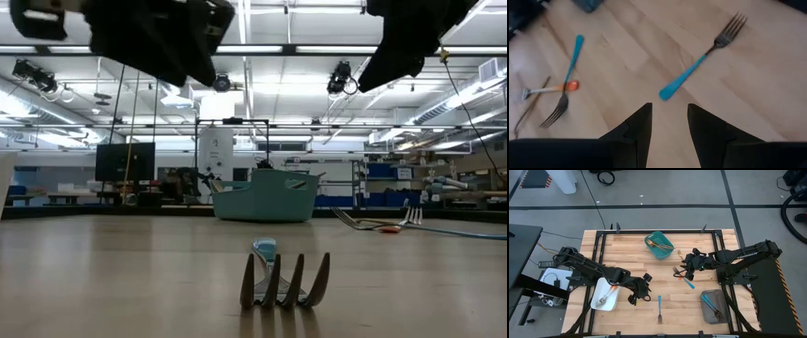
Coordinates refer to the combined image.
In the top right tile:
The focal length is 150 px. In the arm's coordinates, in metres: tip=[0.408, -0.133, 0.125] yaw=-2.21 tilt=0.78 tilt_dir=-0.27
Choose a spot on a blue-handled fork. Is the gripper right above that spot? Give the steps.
Blue-handled fork: at (702, 57)
Where the gripper would land: (695, 127)
Gap right in the image ~ 0.023 m
Gap up in the image ~ 0.105 m
Image right, in the arm's axes = (cos(yaw), sin(yaw)) = (cos(-2.21), sin(-2.21)) = (-0.597, -0.803)
Image up, in the arm's axes = (-sin(yaw), cos(yaw)) = (0.803, -0.597)
Move = gap right * image right + gap up * image up = 0.023 * (-0.597, -0.803) + 0.105 * (0.803, -0.597) = (0.071, -0.081) m
New position = tip + move = (0.408, -0.133) + (0.071, -0.081) = (0.479, -0.214) m
Length of the move = sqrt(0.071**2 + (-0.081)**2) = 0.108 m
Lined up (within 0.02 m)? 0.108 >= 0.02, so no
